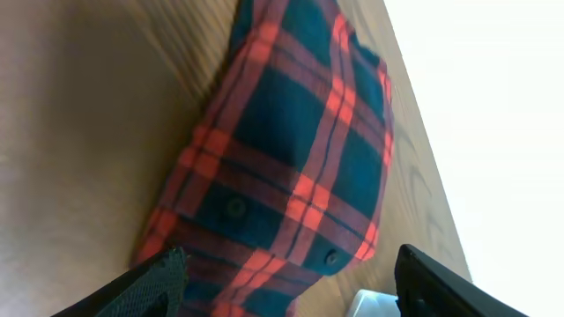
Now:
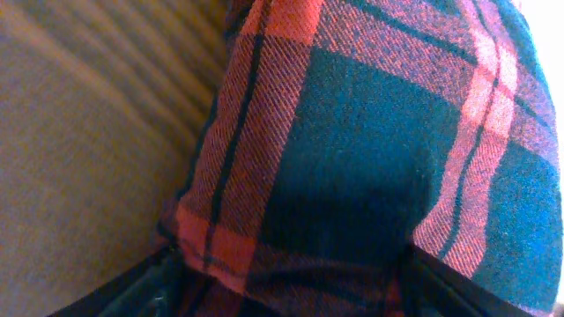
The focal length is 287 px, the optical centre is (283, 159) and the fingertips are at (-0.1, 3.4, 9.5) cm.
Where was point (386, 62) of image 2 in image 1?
[293, 77]
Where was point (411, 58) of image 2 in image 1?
[304, 78]
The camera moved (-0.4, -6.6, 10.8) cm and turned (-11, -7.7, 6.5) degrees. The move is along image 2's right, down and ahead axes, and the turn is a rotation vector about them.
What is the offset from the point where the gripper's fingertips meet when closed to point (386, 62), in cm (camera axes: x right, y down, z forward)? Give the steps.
Match in image 1: (293, 77)
Lens distortion: small
Without the rotation = (293, 77) rotated by (11, 7.7, -6.5) degrees = (321, 9)
Disparity in x = 321 − 386 = -65 px
Pixels from centre = 321 − 283 = 38 px
Depth = (focal length × move right − pixels from centre × move ahead) ÷ disparity = (287 × (-0.4) − 38 × 10.8) ÷ (-65) = (-114.8 − 410.4) ÷ (-65) = -525.2 ÷ (-65) = 8.1 cm
Right of the camera = (x − centre x) × depth ÷ focal length = (386 − 283) × 8.1 ÷ 287 = 2.9 cm
Down from the camera = (y − centre y) × depth ÷ focal length = (62 − 159) × 8.1 ÷ 287 = -2.7 cm
From the fingertips = (right, down, depth) − fingertips = (2.9, -2.7, 8.1) − (-0.1, 3.4, 9.5) = (3.0, -6.1, -1.4) cm
If I closed now, would that point be between the fingertips? no
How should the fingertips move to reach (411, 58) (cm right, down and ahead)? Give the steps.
Match in image 1: (304, 78)
Lens distortion: small
Without the rotation = (304, 78) rotated by (11, 7.7, -6.5) degrees = (333, 8)
Disparity in x = 333 − 411 = -78 px
Pixels from centre = 333 − 283 = 50 px
Depth = (focal length × move right − pixels from centre × move ahead) ÷ disparity = (287 × (-0.4) − 50 × 10.8) ÷ (-78) = (-114.8 − 540) ÷ (-78) = -654.8 ÷ (-78) = 8.4 cm
Right of the camera = (x − centre x) × depth ÷ focal length = (411 − 283) × 8.4 ÷ 287 = 3.7 cm
Down from the camera = (y − centre y) × depth ÷ focal length = (58 − 159) × 8.4 ÷ 287 = -3.0 cm
From the fingertips = (right, down, depth) − fingertips = (3.7, -3.0, 8.4) − (-0.1, 3.4, 9.5) = (3.8, -6.4, -1.1) cm
If I closed now, would that point be between the fingertips? no
